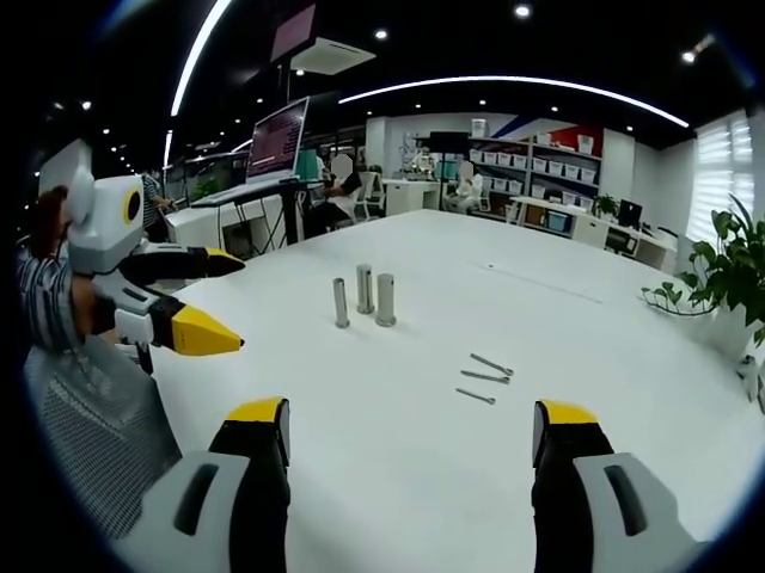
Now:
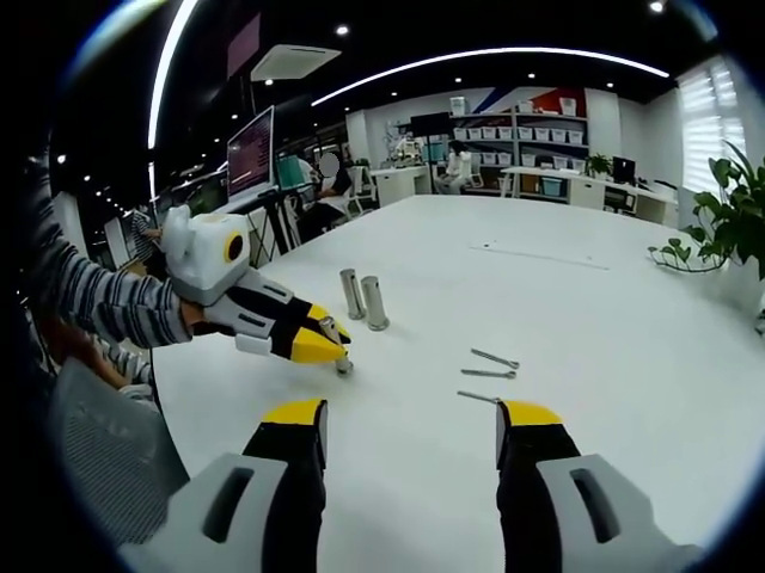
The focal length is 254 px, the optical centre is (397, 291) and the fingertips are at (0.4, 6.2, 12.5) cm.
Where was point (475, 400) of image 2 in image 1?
[472, 398]
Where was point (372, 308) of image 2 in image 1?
[382, 304]
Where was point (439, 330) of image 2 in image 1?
[442, 333]
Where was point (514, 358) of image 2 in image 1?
[509, 366]
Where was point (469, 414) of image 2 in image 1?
[465, 411]
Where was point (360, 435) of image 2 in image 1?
[359, 419]
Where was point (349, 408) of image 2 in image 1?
[349, 394]
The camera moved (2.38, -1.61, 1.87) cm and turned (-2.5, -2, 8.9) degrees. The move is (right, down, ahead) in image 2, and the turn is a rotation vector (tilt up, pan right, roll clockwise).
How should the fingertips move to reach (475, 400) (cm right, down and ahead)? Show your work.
Same point in image 1: (472, 398)
Lens distortion: small
With the camera's turn undone = (472, 398) rotated by (2.5, 2, -8.9) degrees = (495, 373)
Parallax in y = 373 - 400 = -27 px
Pixels from centre = 373 - 291 = 82 px
Depth = (focal length * move down - pixels from centre * move ahead) / parallax = (254 * (-1.61) - 82 * 1.87) / (-27) = (-408.94 - 153.34) / (-27) = -562.28 / (-27) = 20.8 cm
Right of the camera: about 7.1 cm
Down from the camera: about 10.0 cm
From the fingertips = (right, down, depth) - fingertips = (7.1, 10.0, 20.8) - (0.4, 6.2, 12.5) = (6.7, 3.8, 8.3) cm
Would the fingertips close on that exact spot? no
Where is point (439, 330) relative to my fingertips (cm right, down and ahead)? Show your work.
Same point in image 1: (442, 333)
Lens distortion: small
With the camera's turn undone = (442, 333) rotated by (2.5, 2, -8.9) degrees = (456, 314)
Parallax in x = 456 - 439 = 17 px
Pixels from centre = 456 - 397 = 59 px
Depth = (focal length * move right - pixels from centre * move ahead) / parallax = (254 * 2.38 - 59 * 1.87) / 17 = (604.52 - 110.33) / 17 = 494.19 / 17 = 29.1 cm
Right of the camera = (x - centre x) * depth / focal length = (439 - 397) * 29.1 / 254 = 4.8 cm
Down from the camera = (y - centre y) * depth / focal length = (330 - 291) * 29.1 / 254 = 4.5 cm
From the fingertips = (right, down, depth) - fingertips = (4.8, 4.5, 29.1) - (0.4, 6.2, 12.5) = (4.4, -1.7, 16.6) cm
Would the fingertips close on that exact spot? no
